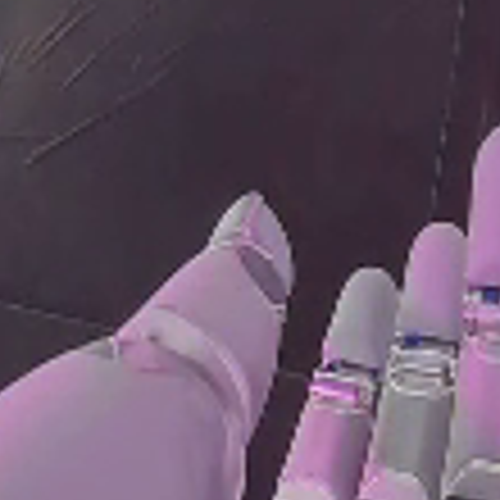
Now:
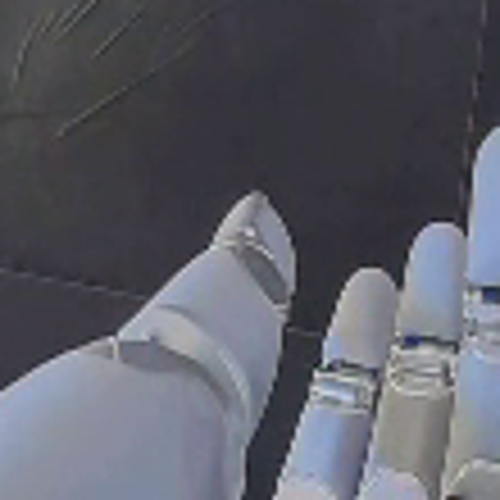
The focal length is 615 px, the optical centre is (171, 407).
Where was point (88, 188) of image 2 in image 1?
[56, 217]
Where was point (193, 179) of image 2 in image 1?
[162, 210]
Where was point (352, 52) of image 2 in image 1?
[323, 89]
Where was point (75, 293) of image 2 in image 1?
[42, 321]
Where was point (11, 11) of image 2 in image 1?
out of view
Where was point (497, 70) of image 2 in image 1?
[467, 112]
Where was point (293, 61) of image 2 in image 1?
[263, 96]
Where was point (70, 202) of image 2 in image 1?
[37, 230]
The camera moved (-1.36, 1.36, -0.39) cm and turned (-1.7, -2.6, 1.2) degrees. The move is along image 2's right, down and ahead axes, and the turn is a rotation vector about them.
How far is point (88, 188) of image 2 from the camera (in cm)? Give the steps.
In image 1: (56, 217)
Lens distortion: too large to triangulate
Depth by eye ≈ 100.3 cm
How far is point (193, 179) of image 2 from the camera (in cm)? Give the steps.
In image 1: (162, 210)
Lens distortion: too large to triangulate
Depth by eye ≈ 93.7 cm
